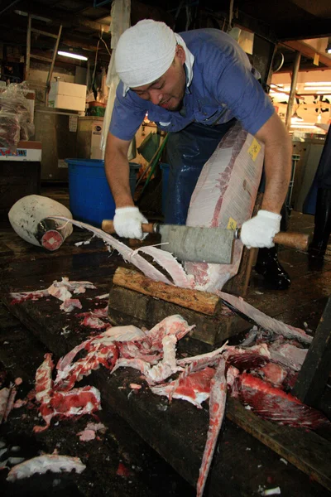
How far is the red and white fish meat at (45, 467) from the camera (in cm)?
128.4
